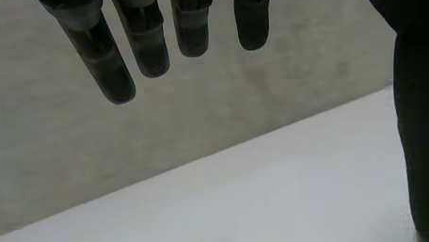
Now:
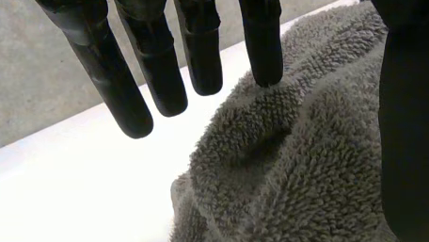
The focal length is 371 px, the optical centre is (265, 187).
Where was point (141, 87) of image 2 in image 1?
[269, 134]
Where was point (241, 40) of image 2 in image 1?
[364, 95]
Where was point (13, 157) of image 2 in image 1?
[156, 193]
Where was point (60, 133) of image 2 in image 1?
[197, 173]
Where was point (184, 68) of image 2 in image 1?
[310, 118]
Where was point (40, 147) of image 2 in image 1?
[181, 186]
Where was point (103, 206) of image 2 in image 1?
out of view
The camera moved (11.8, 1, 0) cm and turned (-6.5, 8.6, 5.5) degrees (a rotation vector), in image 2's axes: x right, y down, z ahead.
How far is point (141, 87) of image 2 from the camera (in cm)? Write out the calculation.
In image 1: (269, 134)
Lens distortion: small
Corrected for the turn = (269, 134) rotated by (6.5, -8.6, -5.5) degrees = (205, 92)
Disparity in x = 205 − 141 = 64 px
Pixels from centre = 205 − 265 = -60 px
Depth = (focal length × move right − pixels from centre × move ahead) ÷ disparity = (371 × 11.8 − (-60) × 0) ÷ 64 = (4377.8 − 0) ÷ 64 = 4377.8 ÷ 64 = 68.4 cm
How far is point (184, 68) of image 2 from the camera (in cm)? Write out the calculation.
In image 1: (310, 118)
Lens distortion: small
Corrected for the turn = (310, 118) rotated by (6.5, -8.6, -5.5) degrees = (246, 72)
Disparity in x = 246 − 184 = 62 px
Pixels from centre = 246 − 265 = -19 px
Depth = (focal length × move right − pixels from centre × move ahead) ÷ disparity = (371 × 11.8 − (-19) × 0) ÷ 62 = (4377.8 − 0) ÷ 62 = 4377.8 ÷ 62 = 70.6 cm
